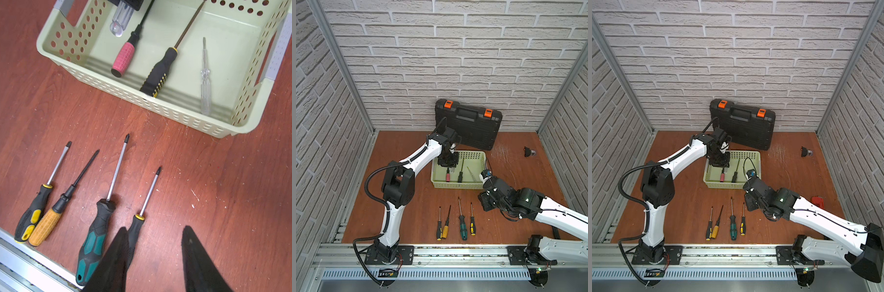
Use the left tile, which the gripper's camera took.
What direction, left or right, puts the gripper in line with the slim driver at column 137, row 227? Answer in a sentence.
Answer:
To line up with the slim driver at column 137, row 227, the gripper must shift left.
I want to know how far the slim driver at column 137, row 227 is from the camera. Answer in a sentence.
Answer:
The slim driver at column 137, row 227 is at a depth of 0.235 meters.
